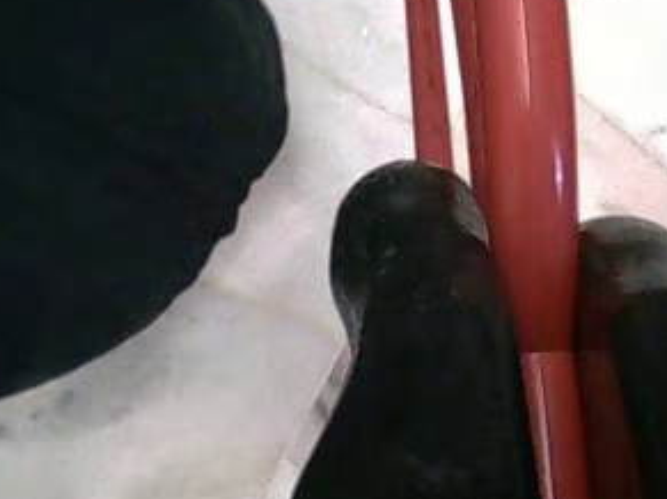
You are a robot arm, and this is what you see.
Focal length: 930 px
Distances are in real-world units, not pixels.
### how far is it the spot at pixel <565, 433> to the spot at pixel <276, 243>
They're about 63.3 centimetres apart.

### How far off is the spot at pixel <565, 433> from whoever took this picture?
Roughly 7.6 centimetres.

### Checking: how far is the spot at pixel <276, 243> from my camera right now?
It's roughly 70.6 centimetres from the lens.

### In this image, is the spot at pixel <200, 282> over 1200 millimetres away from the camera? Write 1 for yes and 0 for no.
0

